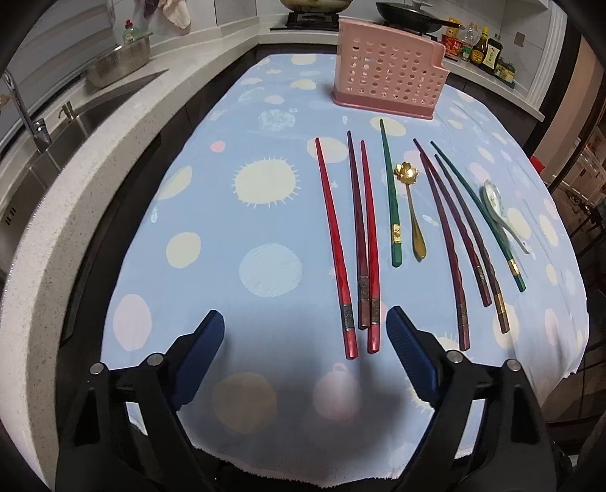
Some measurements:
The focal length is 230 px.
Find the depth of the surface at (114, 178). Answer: Its depth is about 18.6 cm.
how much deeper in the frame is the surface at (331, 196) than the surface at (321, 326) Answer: The surface at (331, 196) is farther by 6.1 cm.
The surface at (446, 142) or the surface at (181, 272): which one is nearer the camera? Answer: The surface at (181, 272) is closest.
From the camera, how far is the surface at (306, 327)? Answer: 15.5 cm, roughly.
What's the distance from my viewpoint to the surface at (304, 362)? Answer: The camera is 14.2 cm from the surface at (304, 362).
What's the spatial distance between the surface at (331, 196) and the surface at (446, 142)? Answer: That's roughly 23.5 cm.
